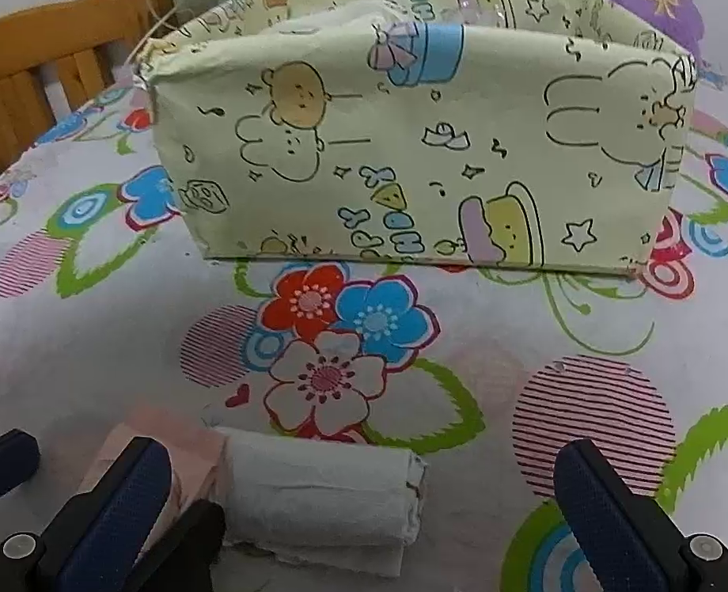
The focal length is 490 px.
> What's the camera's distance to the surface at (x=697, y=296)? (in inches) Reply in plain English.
The range from the camera to the surface at (x=697, y=296) is 6.9 inches.
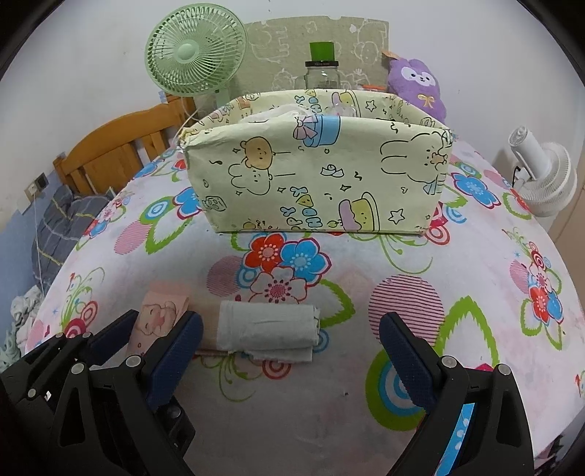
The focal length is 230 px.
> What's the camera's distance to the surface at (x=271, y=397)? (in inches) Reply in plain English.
The range from the camera to the surface at (x=271, y=397) is 4.2 inches.
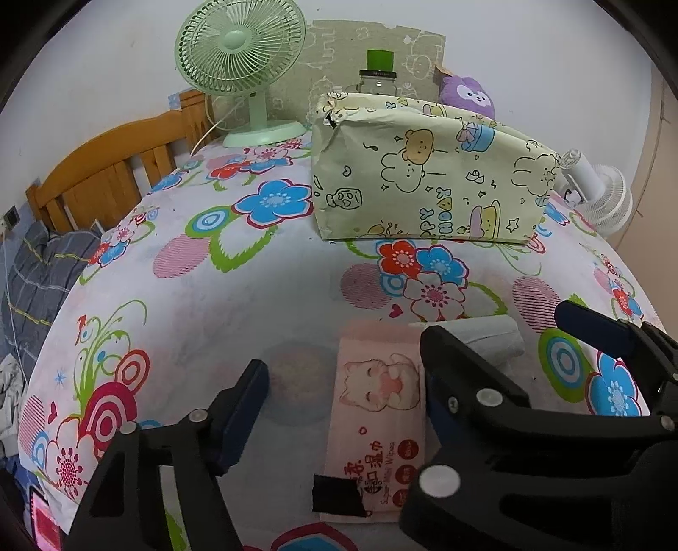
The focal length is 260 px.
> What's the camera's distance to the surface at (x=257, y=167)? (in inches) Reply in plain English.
The range from the camera to the surface at (x=257, y=167) is 12.3 inches.
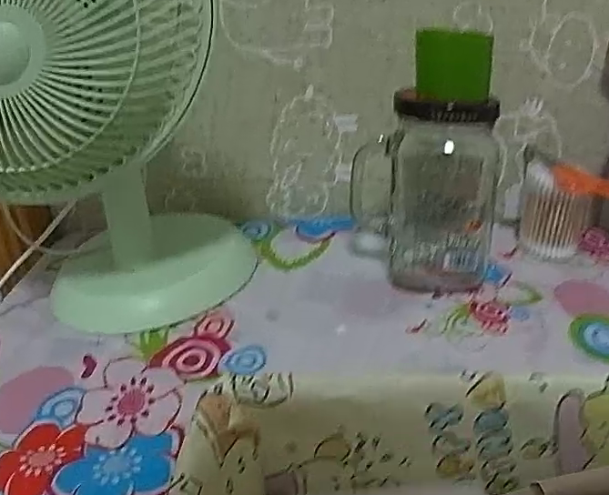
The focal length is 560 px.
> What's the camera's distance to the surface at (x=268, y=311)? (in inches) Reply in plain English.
The range from the camera to the surface at (x=268, y=311) is 15.5 inches.
